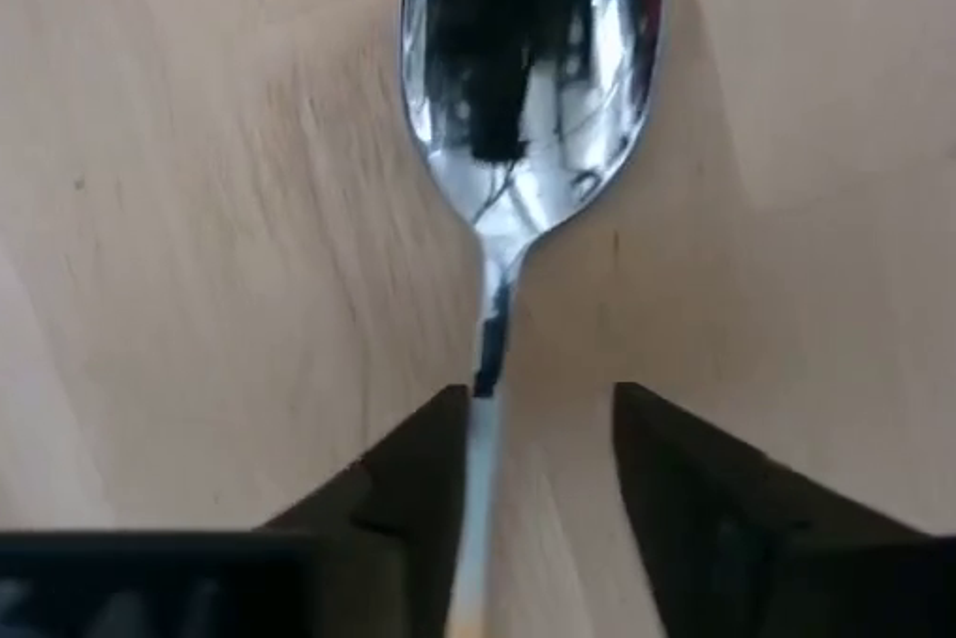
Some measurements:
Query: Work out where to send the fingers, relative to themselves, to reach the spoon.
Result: Left by 0.3cm, then up by 6.1cm, then forward by 0.6cm
